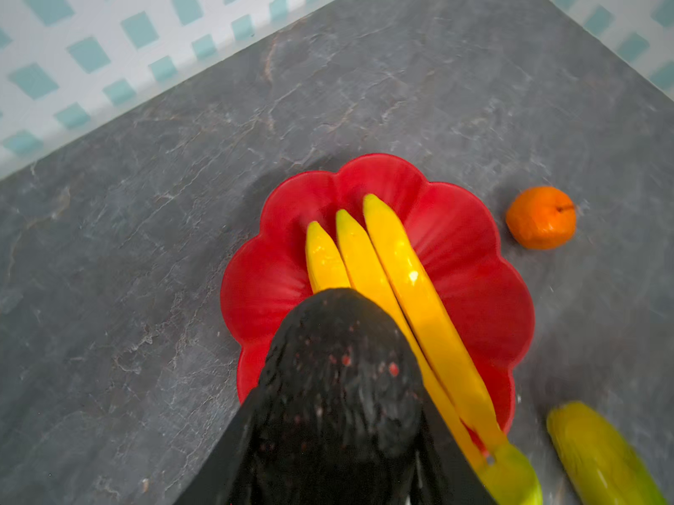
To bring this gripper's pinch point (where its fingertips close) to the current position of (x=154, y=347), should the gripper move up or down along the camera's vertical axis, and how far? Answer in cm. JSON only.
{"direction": "down", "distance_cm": 3.5}

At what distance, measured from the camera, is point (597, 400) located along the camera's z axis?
0.891 feet

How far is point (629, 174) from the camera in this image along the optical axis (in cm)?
34.0

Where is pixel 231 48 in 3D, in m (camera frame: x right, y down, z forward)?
(-0.152, -0.274, 0.393)

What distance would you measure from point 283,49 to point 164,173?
214 mm

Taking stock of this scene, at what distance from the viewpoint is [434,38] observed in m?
0.381

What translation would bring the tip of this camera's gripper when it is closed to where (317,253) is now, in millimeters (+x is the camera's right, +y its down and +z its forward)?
(-14, -47, 145)

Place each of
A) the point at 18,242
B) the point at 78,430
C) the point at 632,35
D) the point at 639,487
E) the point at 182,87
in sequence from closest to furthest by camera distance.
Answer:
1. the point at 639,487
2. the point at 78,430
3. the point at 18,242
4. the point at 182,87
5. the point at 632,35

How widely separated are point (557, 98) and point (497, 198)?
170 mm

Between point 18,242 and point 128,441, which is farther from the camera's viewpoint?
point 18,242

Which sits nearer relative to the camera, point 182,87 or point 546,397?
point 546,397

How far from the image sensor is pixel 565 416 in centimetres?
23.3

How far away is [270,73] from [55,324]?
13.51 inches

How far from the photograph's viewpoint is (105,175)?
0.304 m

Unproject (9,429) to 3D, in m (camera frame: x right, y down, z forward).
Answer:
(-0.281, 0.142, 0.239)

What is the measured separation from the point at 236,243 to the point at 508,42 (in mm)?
440

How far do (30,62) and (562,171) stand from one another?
0.588m

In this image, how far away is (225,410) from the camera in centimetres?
25.1

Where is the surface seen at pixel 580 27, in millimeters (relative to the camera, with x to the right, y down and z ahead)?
(347, -300, 402)

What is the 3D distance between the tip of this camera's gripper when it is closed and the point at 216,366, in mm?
203

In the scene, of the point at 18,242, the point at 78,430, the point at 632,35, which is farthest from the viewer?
the point at 632,35

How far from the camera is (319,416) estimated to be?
64 millimetres

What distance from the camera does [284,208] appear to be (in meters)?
0.257

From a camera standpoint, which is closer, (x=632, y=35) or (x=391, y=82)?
(x=391, y=82)

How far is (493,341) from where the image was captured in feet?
0.805

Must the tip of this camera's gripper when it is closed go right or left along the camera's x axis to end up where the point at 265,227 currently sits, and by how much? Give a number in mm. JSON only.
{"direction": "left", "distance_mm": 60}

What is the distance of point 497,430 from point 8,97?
52.7 centimetres
